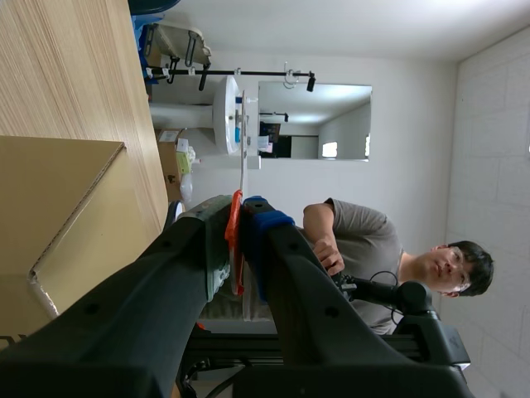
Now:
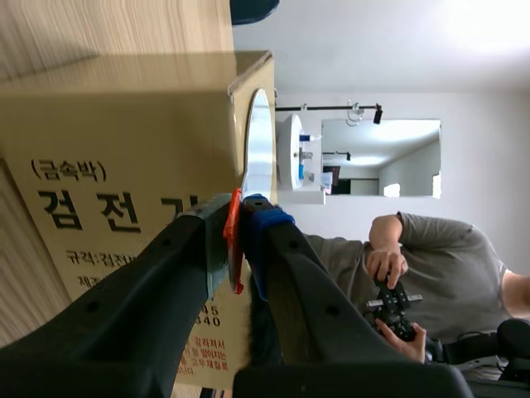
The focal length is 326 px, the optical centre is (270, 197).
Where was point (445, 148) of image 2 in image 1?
[374, 114]
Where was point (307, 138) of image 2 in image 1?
[243, 100]
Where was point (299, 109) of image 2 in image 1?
[232, 73]
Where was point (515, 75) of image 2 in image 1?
[439, 46]
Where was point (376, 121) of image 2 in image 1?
[309, 89]
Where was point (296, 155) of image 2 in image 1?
[231, 118]
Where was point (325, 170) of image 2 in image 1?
[262, 132]
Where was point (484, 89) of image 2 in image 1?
[413, 58]
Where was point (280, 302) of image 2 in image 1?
on the gripper
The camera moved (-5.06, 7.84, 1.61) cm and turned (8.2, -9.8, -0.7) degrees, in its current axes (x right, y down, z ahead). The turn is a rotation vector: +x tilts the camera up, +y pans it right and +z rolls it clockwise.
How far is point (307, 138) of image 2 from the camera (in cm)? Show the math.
In image 1: (243, 100)
Lens distortion: small
Corrected for the turn = (243, 100) rotated by (-8.2, 9.8, 0.7) degrees = (300, 149)
Shift in y = 149 - 138 = 11 px
Pixels from centre = 149 - 197 = -48 px
Depth = (focal length · move down - pixels from centre · move ahead) / shift = (326 · 7.84 - (-48) · 1.61) / 11 = (2555.84 - (-77.28)) / 11 = 2633.12 / 11 = 239.4 cm
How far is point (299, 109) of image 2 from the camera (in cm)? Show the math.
In image 1: (232, 73)
Lens distortion: small
Corrected for the turn = (232, 73) rotated by (-8.2, 9.8, 0.7) degrees = (290, 124)
Shift in y = 124 - 109 = 15 px
Pixels from centre = 124 - 197 = -73 px
Depth = (focal length · move down - pixels from centre · move ahead) / shift = (326 · 7.84 - (-73) · 1.61) / 15 = (2555.84 - (-117.53)) / 15 = 2673.37 / 15 = 178.2 cm
